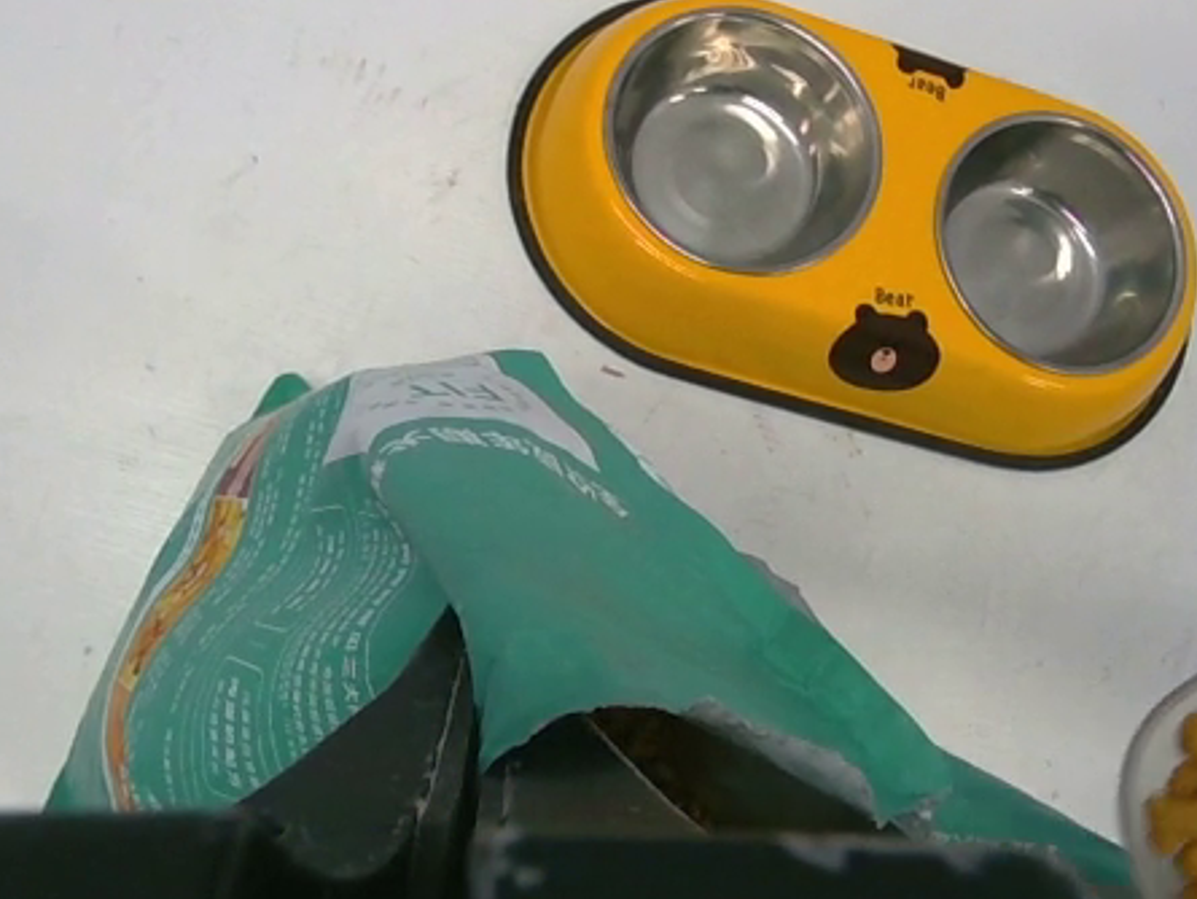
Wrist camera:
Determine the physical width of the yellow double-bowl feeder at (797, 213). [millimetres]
188 millimetres

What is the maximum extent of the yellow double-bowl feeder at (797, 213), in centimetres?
35.3 centimetres

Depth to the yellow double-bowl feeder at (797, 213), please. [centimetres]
53.7 centimetres

